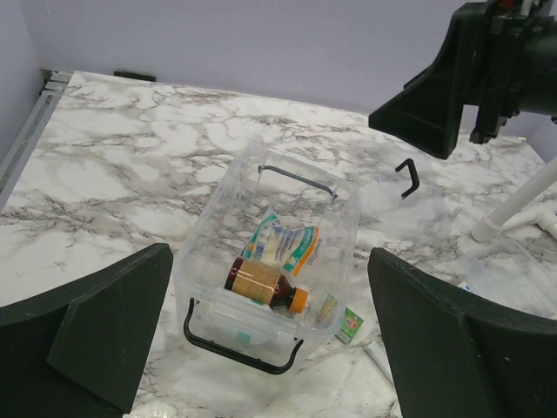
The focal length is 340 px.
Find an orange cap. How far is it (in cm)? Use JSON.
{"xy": [300, 296], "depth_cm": 41.3}
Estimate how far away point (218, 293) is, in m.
0.307
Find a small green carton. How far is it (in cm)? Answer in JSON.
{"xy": [352, 321], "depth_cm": 42.7}
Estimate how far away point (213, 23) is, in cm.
62.4
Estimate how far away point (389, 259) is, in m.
0.123
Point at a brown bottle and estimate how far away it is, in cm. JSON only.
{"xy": [254, 280], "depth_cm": 40.6}
